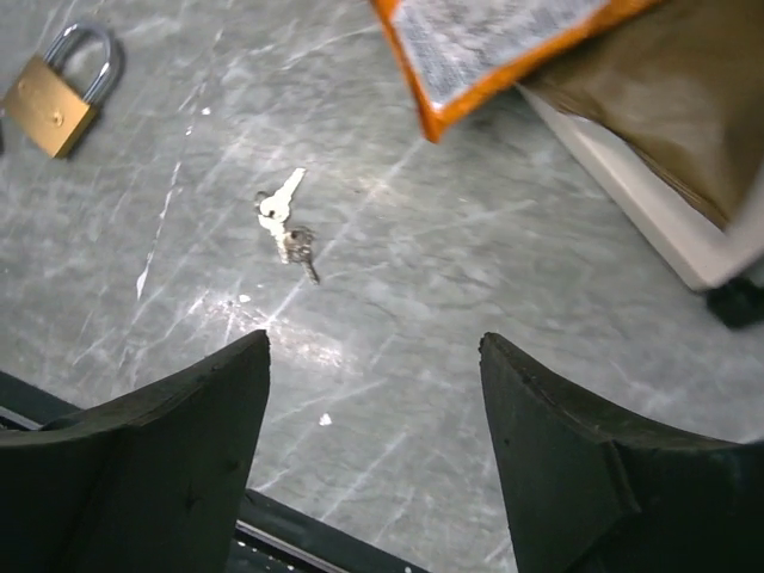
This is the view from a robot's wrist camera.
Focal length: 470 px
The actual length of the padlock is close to 4 inches.
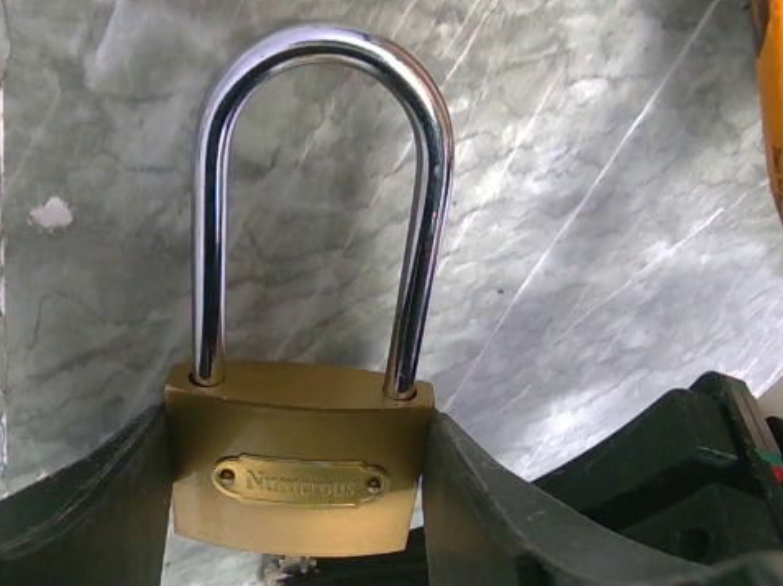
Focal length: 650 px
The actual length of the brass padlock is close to 4 inches.
